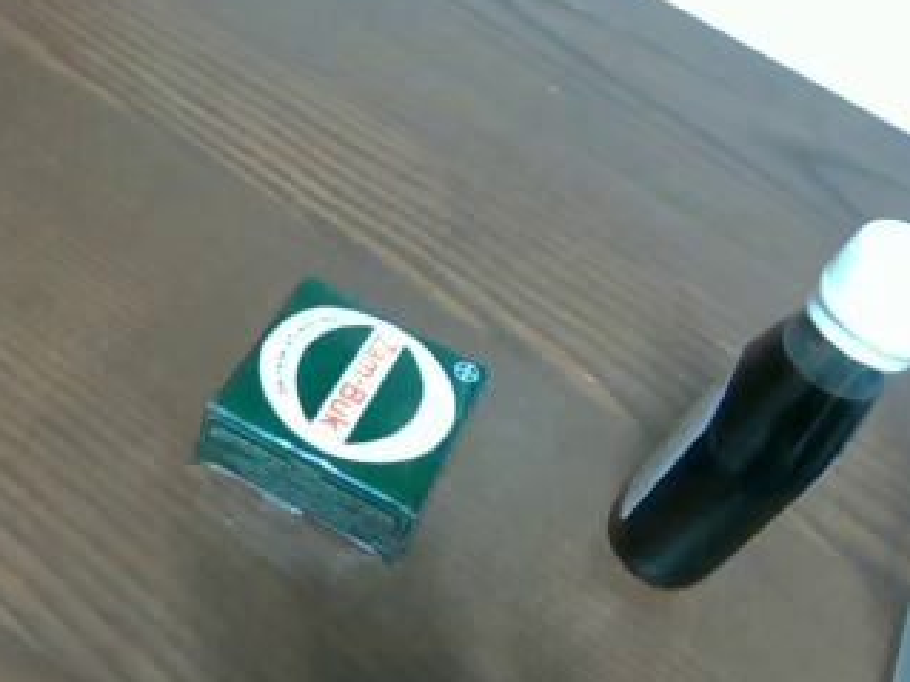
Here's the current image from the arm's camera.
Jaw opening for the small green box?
60 millimeters
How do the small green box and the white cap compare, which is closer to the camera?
the white cap
